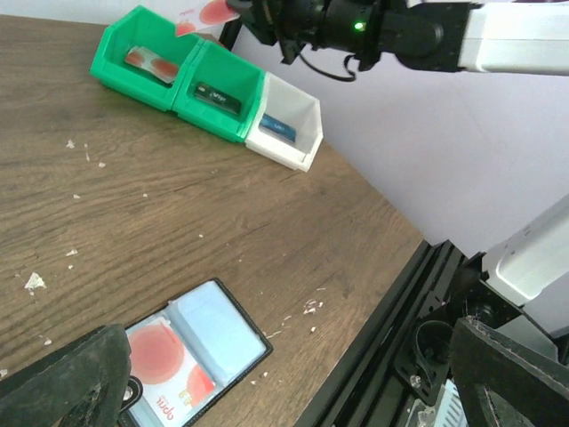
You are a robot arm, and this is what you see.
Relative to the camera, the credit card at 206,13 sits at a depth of 0.43 m.
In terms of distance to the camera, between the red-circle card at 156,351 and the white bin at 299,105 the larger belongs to the white bin.
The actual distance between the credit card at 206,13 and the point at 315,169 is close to 0.33 m.
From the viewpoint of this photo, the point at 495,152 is 0.65 m away.
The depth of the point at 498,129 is 0.64 m.
